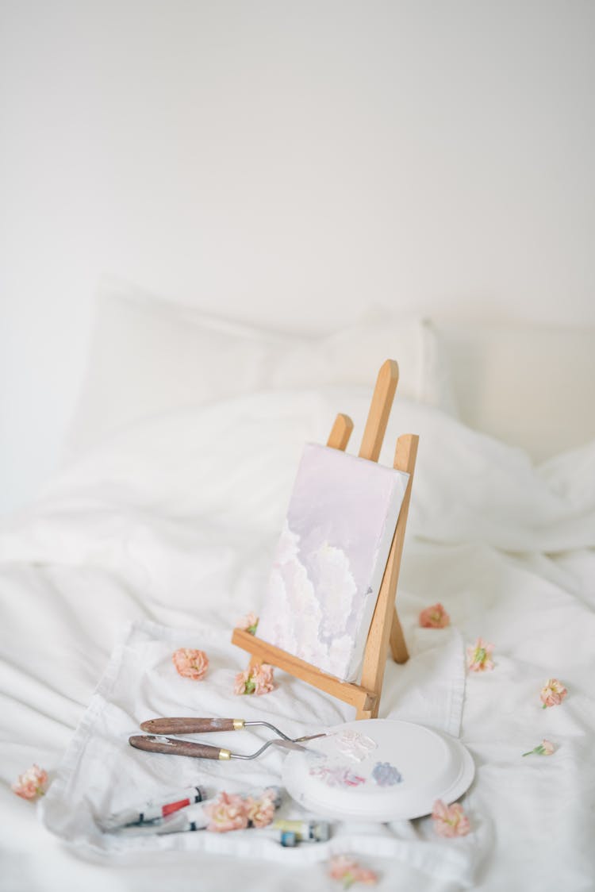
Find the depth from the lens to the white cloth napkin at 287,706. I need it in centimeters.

The camera is 144.1 cm from the white cloth napkin at 287,706.

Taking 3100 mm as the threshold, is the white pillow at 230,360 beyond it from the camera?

No.

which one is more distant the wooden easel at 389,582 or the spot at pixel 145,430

The spot at pixel 145,430 lies farther out.

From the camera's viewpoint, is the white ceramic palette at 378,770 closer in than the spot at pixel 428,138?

Yes.

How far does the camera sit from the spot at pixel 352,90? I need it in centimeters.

Estimated at 221.5 cm.

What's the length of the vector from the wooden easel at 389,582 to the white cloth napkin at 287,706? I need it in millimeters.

Best guess: 174 mm.

